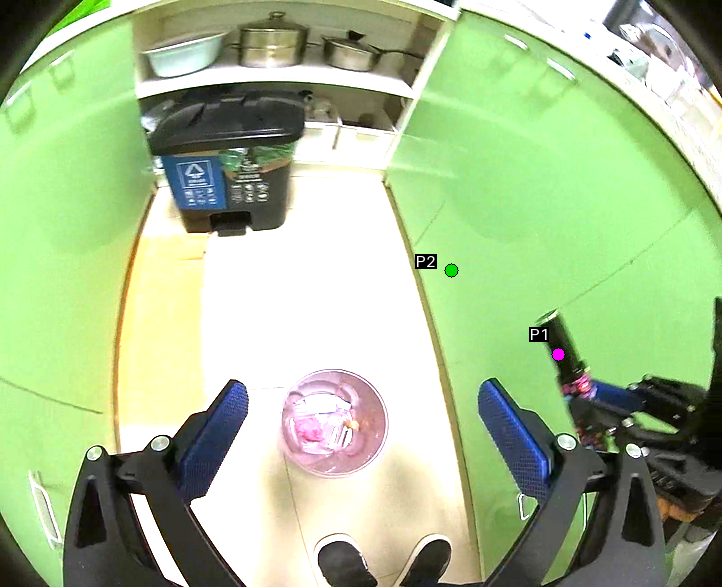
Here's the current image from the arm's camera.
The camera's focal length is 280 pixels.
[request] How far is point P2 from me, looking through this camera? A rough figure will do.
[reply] 0.69 m or so.
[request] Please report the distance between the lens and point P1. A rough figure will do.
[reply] I'd say 0.15 m.
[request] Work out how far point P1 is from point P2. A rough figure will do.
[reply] Looks like 0.56 m.
